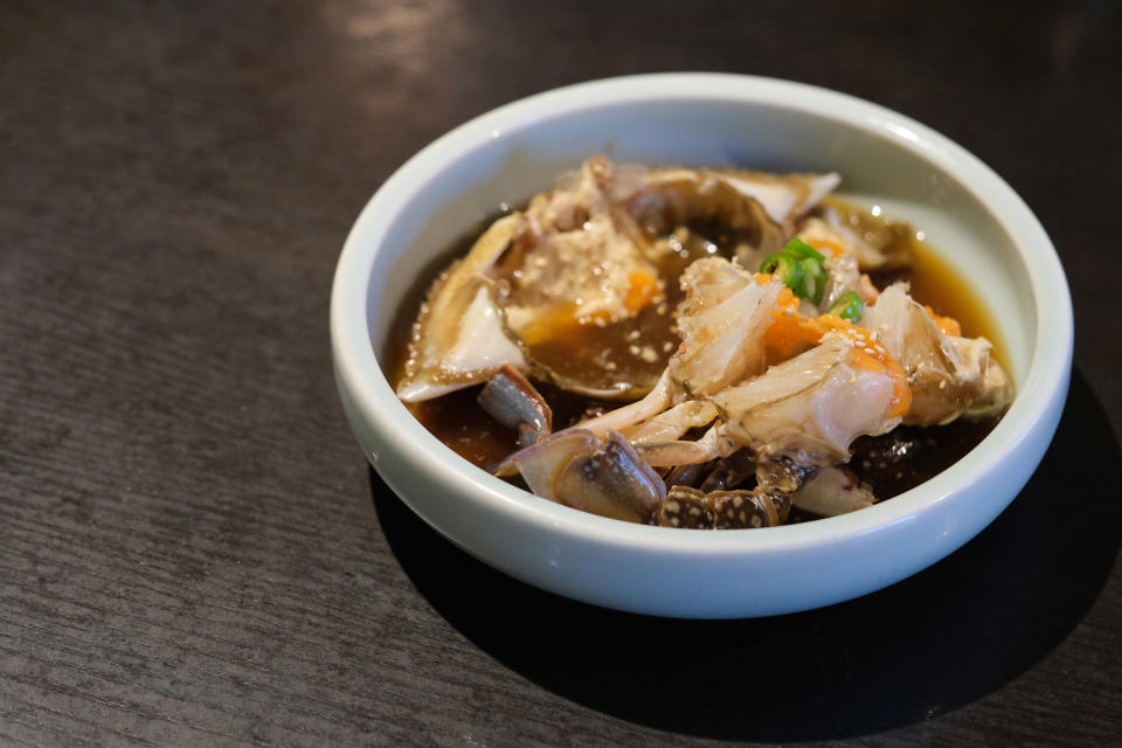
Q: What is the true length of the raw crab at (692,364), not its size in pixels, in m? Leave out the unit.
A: 0.16
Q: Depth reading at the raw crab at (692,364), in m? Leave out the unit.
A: 0.41
